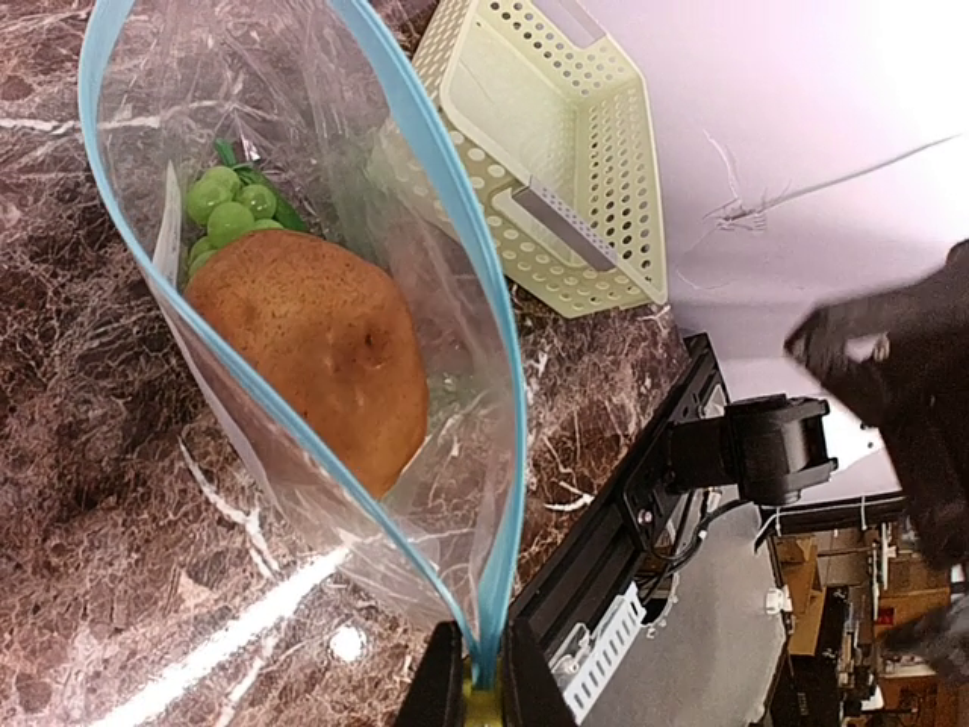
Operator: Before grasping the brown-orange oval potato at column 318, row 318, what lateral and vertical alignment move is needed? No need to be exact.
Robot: 4cm to the left; 5cm up.
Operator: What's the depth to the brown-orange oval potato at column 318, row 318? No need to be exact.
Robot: Roughly 13cm.
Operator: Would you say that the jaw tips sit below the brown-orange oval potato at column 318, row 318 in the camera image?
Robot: Yes.
